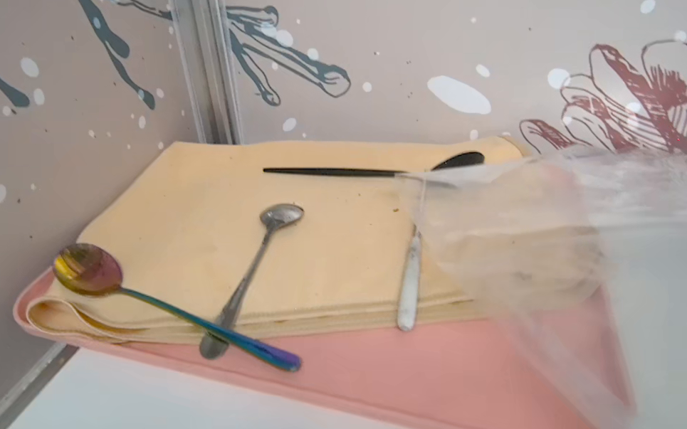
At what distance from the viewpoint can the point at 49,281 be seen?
13.38 inches

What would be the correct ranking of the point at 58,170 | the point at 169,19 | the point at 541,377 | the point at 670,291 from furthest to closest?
the point at 169,19 > the point at 58,170 > the point at 670,291 > the point at 541,377

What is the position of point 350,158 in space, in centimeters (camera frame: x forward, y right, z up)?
(46.3, 0.5, 5.2)

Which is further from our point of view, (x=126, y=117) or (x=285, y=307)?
(x=126, y=117)

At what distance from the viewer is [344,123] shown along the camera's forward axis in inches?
20.77

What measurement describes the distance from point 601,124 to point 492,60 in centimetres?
11.4

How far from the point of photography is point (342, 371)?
27.1cm

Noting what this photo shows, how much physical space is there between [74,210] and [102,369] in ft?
0.504

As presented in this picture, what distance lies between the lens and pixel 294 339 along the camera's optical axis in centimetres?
29.0

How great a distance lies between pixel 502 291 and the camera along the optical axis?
30.8cm

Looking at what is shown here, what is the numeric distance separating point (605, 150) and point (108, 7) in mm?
471

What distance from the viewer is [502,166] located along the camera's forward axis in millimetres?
419

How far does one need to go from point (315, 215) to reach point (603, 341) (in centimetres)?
21.3

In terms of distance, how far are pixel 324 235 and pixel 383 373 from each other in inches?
5.10

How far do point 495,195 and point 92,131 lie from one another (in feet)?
1.118

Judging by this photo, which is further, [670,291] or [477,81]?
[477,81]

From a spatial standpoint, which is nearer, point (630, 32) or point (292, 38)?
point (630, 32)

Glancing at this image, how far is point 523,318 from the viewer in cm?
29.2

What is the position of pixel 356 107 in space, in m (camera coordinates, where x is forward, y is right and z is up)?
(0.515, 0.012, 0.109)

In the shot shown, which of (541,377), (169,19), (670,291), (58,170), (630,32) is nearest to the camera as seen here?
(541,377)

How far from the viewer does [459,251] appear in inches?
13.50

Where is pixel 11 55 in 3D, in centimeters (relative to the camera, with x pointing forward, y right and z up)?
(32.3, -24.1, 10.8)

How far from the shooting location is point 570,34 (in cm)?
44.1
